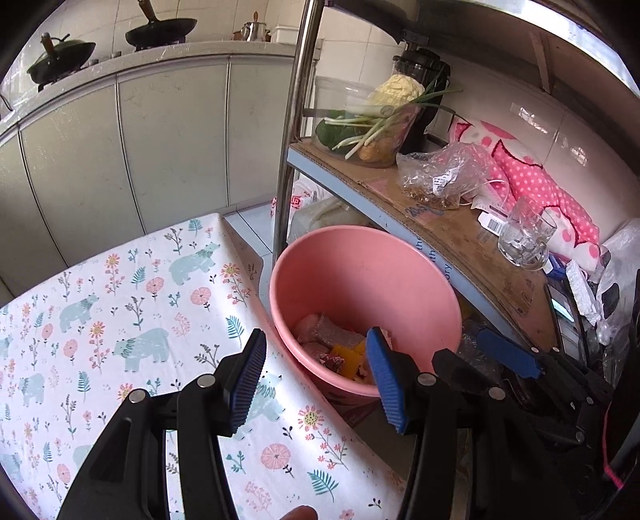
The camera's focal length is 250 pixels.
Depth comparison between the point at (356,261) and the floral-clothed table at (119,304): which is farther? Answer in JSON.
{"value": "point at (356,261)"}
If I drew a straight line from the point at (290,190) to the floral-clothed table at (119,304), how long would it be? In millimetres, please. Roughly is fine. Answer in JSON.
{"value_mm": 473}
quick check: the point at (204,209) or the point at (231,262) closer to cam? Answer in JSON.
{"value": "point at (231,262)"}
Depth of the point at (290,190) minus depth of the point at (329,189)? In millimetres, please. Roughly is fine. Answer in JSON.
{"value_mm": 137}
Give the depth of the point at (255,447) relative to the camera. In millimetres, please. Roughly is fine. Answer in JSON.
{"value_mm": 149}
